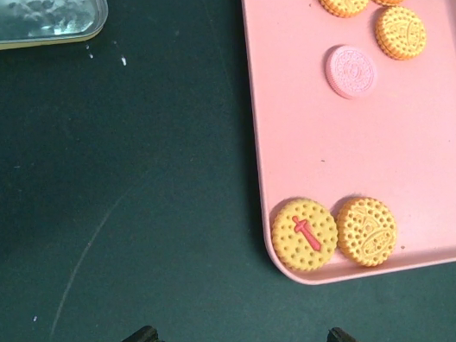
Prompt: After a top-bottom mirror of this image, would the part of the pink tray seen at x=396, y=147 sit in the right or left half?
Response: right

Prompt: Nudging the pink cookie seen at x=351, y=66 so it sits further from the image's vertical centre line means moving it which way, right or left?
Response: right

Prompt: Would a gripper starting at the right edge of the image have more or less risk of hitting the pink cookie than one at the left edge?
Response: more

